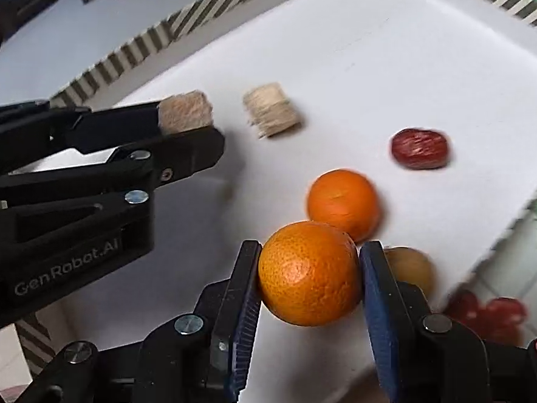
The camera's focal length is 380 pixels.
Between the red date and the small brownish fruit, which is further from where the shot was taken?
Seen from the camera, of the small brownish fruit and the red date the further one is the red date.
Would you mind estimating how wide the red date is? Roughly is fine.
Side to side, the width of the red date is about 0.02 m.
What is the length of the red date at its widest or tallest, whichever is longer? Roughly is fine.
The true length of the red date, not its pixel size, is 0.03 m.
